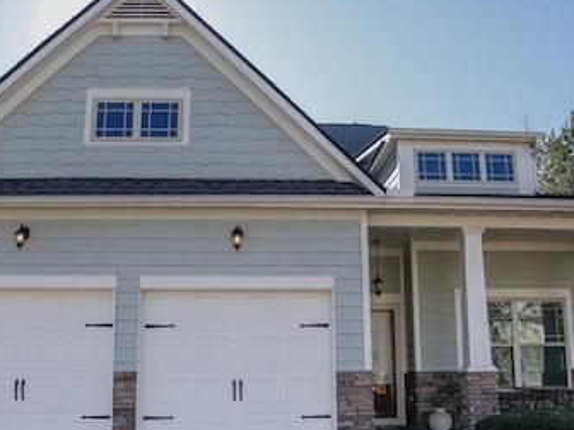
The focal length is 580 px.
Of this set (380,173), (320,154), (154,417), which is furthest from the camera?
(380,173)

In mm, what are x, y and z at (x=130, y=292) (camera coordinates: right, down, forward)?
(-2220, 1106, 8157)

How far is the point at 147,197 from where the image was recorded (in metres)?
8.16

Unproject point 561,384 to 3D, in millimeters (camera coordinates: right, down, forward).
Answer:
(5164, 3215, 10890)

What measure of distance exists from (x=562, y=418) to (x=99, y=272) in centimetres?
618

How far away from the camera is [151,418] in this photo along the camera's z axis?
7.82 metres

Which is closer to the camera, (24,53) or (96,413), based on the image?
(96,413)

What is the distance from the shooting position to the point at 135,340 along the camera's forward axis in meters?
8.00

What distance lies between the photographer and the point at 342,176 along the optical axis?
29.9 feet

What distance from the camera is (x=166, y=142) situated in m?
9.28

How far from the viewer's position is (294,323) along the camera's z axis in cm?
823

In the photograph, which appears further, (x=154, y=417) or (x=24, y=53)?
(x=24, y=53)

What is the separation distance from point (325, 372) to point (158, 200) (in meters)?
3.38

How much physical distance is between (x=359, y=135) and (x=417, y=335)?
5.80 meters

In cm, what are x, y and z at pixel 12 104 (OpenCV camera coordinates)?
(-433, -172, 928)

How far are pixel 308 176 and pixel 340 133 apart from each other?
19.0ft

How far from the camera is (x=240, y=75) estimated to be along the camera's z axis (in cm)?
947

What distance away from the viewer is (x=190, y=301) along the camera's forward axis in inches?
325

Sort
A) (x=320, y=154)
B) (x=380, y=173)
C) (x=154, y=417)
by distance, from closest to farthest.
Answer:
1. (x=154, y=417)
2. (x=320, y=154)
3. (x=380, y=173)

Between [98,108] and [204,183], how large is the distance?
2255 mm

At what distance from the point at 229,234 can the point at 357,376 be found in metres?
2.71

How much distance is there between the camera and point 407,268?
36.7 feet

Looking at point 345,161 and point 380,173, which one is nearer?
point 345,161
